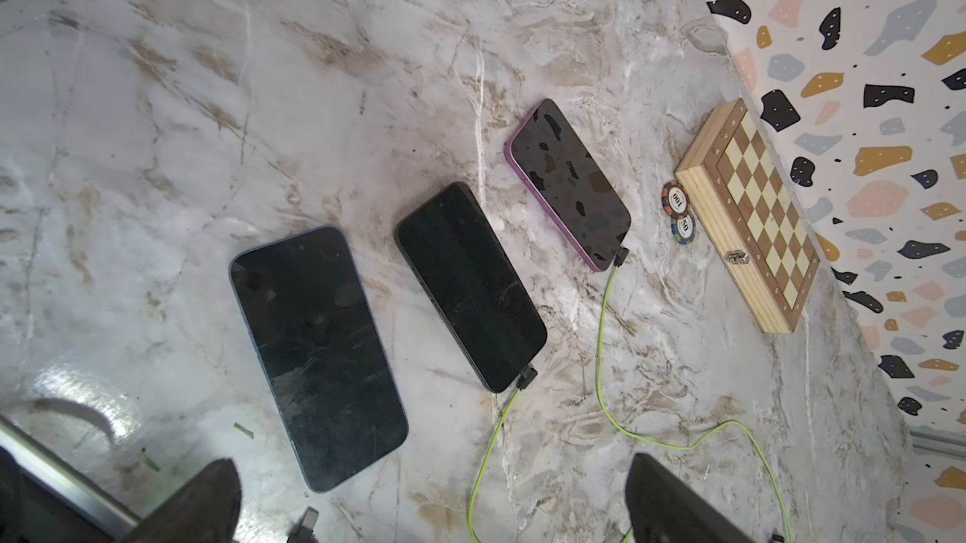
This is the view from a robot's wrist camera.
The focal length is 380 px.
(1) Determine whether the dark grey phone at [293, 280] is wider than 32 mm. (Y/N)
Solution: Y
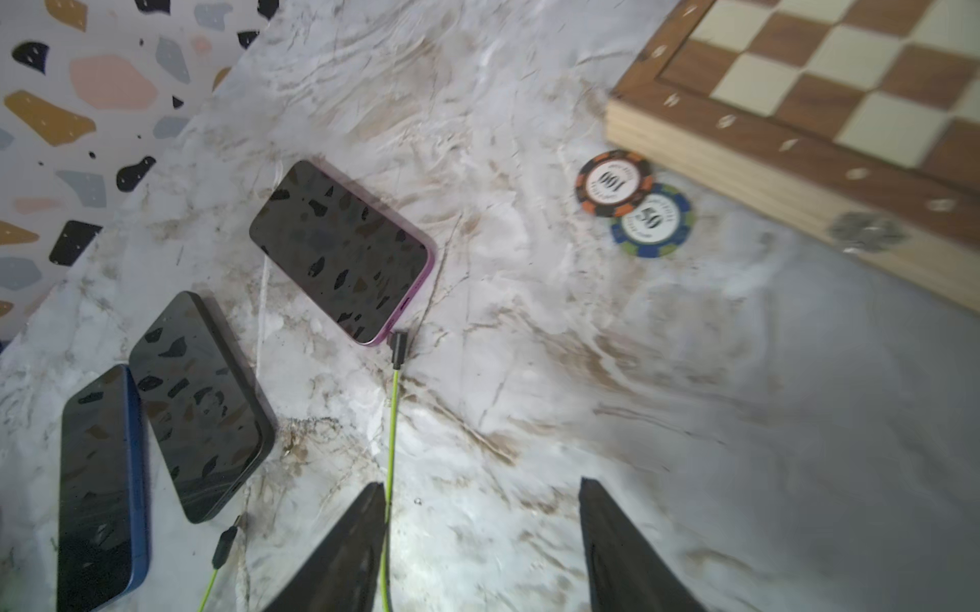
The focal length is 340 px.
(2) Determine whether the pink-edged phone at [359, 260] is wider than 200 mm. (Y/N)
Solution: N
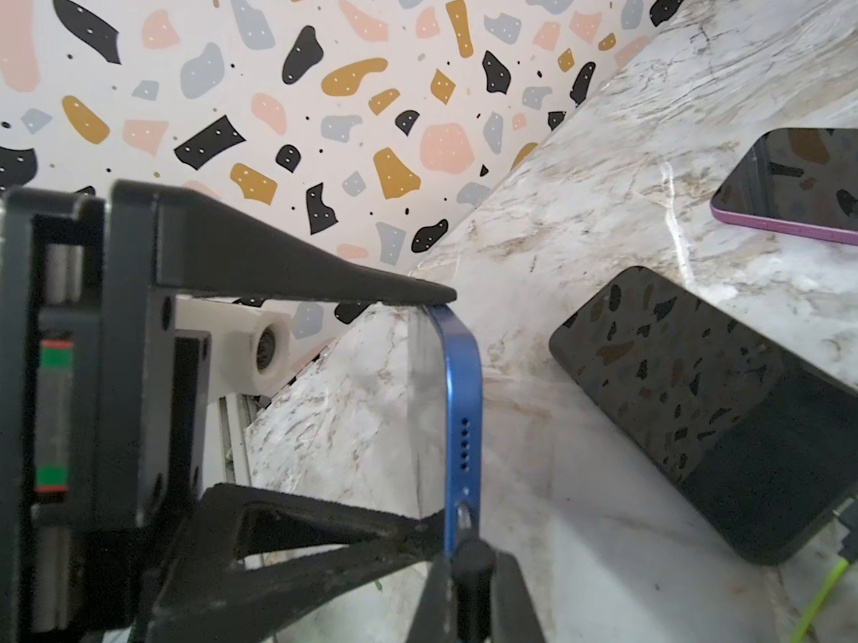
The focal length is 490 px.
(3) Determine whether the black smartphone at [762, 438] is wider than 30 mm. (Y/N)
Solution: Y
